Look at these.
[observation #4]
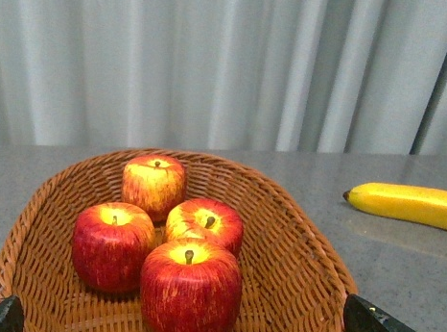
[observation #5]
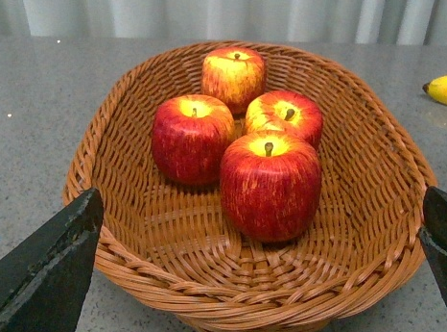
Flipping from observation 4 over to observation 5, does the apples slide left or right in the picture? right
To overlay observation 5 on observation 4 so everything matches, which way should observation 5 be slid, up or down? down
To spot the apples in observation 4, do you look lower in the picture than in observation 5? yes
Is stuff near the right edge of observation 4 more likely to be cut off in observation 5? yes
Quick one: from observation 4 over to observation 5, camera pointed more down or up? down
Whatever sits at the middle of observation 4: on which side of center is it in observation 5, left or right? right
